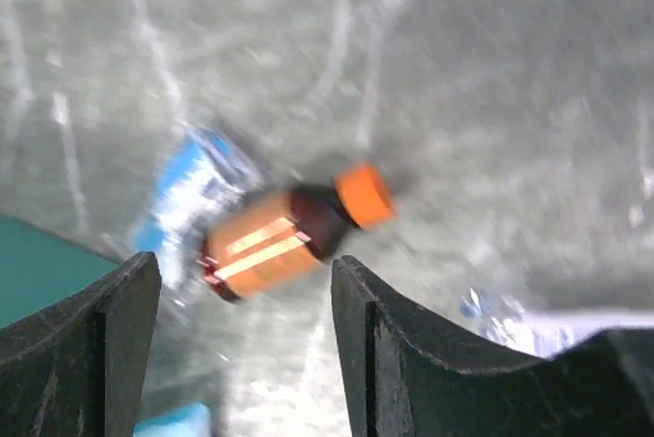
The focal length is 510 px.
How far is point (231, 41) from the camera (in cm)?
29.3
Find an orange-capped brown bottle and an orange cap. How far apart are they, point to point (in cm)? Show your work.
Orange-capped brown bottle: at (296, 227), depth ≈ 24.0 cm
Orange cap: at (364, 194), depth ≈ 23.3 cm
Difference in the image plane ≈ 3.5 cm
Depth difference = 24.0 − 23.3 = 0.7 cm
Distance = √(difference in the image plane² + depth difference²) = √(3.5² + 0.7²) = 3.6 cm
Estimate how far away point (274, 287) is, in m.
0.29
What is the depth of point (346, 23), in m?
0.27
